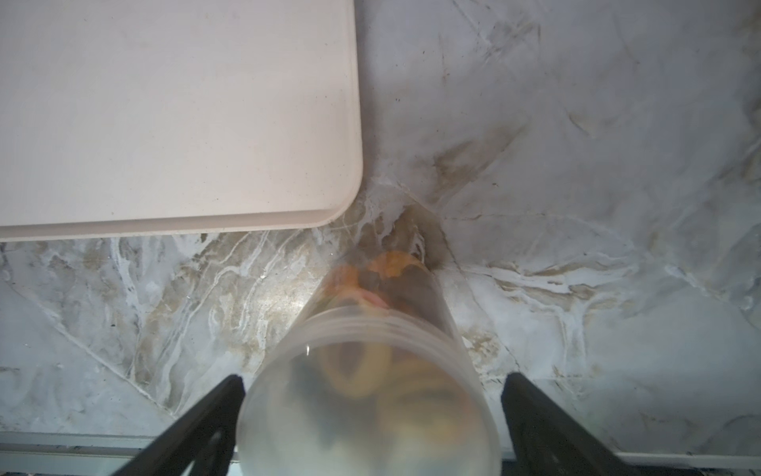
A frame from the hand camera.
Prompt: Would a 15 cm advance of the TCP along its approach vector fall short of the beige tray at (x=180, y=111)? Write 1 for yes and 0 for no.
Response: 0

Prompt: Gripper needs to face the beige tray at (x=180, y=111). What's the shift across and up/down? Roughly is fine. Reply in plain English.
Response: Needs 12 cm left and 8 cm up to point at the beige tray at (x=180, y=111).

